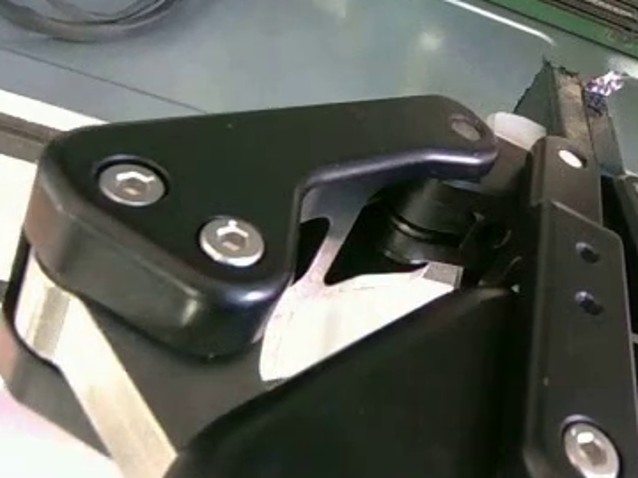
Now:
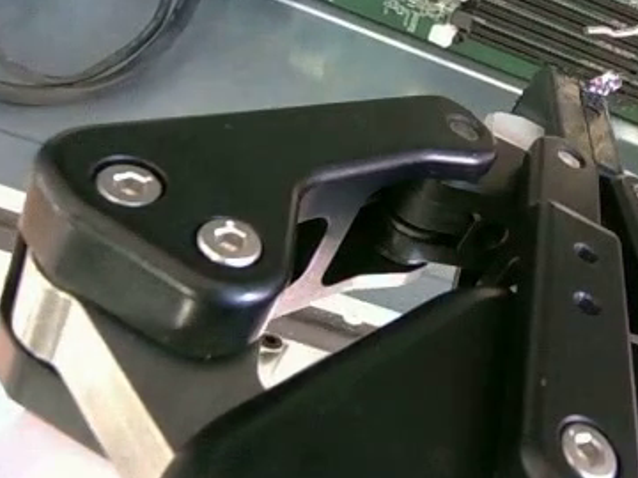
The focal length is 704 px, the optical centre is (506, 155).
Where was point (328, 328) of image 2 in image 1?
hidden
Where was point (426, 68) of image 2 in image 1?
[440, 8]
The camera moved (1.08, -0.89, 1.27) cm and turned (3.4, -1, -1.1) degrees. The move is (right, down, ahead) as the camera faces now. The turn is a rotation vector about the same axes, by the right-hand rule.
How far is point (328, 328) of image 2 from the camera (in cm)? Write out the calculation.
Same point in image 1: hidden, so can't triangulate
Depth by eye ≈ 16.3 cm
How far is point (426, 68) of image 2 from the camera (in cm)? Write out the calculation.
Same point in image 1: (440, 8)
Lens distortion: small
With the camera's turn undone = (440, 8) rotated by (-3.4, 1, 1.1) degrees = (455, 50)
Disparity in x = 455 - 426 = 29 px
Pixels from centre = 455 - 506 = -51 px
Depth = (focal length × move right - pixels from centre × move ahead) / disparity = (704 × 1.08 - (-51) × 1.27) / 29 = (760.32 - (-64.77)) / 29 = 825.09 / 29 = 28.5 cm
